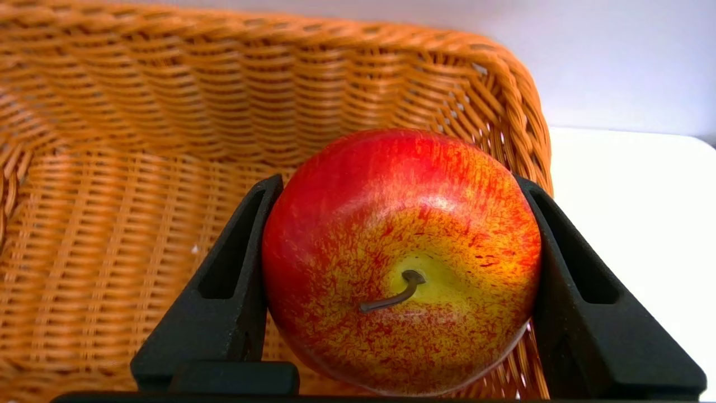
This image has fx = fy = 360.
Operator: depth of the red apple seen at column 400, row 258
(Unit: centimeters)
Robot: approx. 7.9 centimeters
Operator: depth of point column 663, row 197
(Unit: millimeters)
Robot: approx. 243 millimeters
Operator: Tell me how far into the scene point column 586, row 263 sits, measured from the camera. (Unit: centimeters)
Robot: approx. 8.4 centimeters
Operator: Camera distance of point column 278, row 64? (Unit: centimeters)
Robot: approx. 16.1 centimeters
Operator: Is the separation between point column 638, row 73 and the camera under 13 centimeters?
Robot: no
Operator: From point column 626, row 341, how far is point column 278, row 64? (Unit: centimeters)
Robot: approx. 15.5 centimeters
